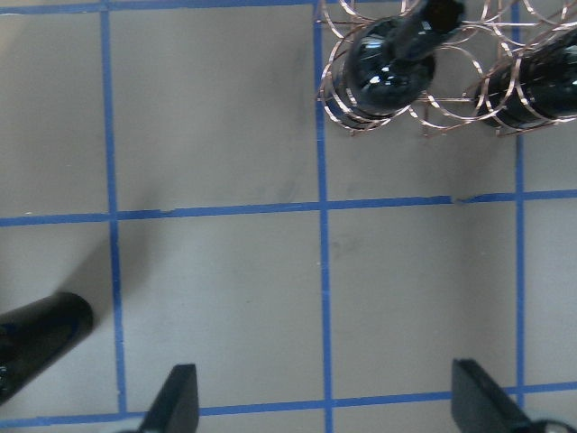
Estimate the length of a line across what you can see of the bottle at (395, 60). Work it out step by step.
Physical span ≈ 6.8 cm
Edge pixels: (354, 39), (432, 79)
Span in pixels = √((432 - 354)² + (79 - 39)²) = 88 px
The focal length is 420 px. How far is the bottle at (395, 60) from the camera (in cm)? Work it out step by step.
Distance = focal length × physical span / span in pixels = 420 × 6.8 / 88 = 32.5 cm
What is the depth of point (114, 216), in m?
0.48
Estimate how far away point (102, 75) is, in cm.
47.5
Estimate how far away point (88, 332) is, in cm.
47.5
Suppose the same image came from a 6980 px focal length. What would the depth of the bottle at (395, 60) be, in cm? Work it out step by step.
Distance = focal length × physical span / span in pixels = 6980 × 6.8 / 88 = 539.4 cm
